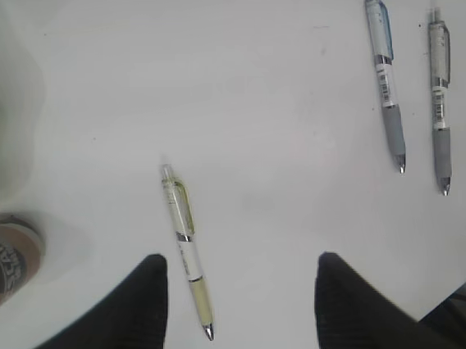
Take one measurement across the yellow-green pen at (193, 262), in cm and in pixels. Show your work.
Actual size: about 14.7 cm
Opposite edges: (167, 163), (213, 336)
Apparent size = sqrt((213 - 167)^2 + (336 - 163)^2) = 179 px
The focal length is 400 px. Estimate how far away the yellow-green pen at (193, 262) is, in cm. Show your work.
Distance = focal length * actual size / apparent size = 400 * 14.7 / 179 = 32.8 cm
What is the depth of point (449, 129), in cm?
32.3
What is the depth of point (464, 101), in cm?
32.9
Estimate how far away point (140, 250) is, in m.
0.33
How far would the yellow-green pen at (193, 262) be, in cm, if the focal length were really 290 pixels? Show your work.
Distance = focal length * actual size / apparent size = 290 * 14.7 / 179 = 23.8 cm
